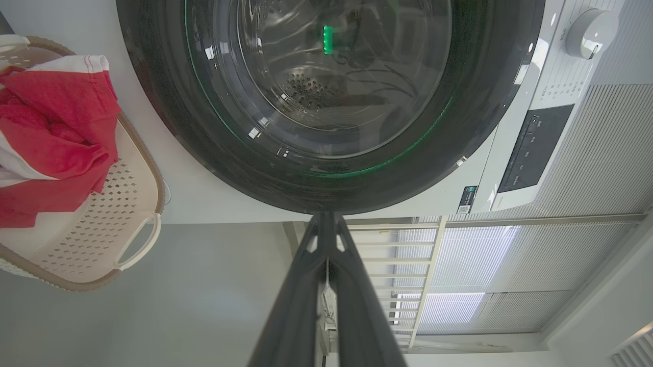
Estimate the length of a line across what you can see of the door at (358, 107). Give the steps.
Actual span ≈ 43.5 cm
Edge pixels: (157, 107), (508, 107)
Apparent span = 508 − 157 = 351 px
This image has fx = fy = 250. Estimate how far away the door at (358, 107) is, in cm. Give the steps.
Distance = focal length × actual span / apparent span = 250 × 43.5 / 351 = 31.0 cm
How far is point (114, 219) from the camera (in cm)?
39.0
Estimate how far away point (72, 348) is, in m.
0.395
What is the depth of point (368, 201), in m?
0.389
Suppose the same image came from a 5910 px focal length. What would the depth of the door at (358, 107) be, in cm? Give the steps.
Distance = focal length × actual span / apparent span = 5910 × 43.5 / 351 = 732.4 cm
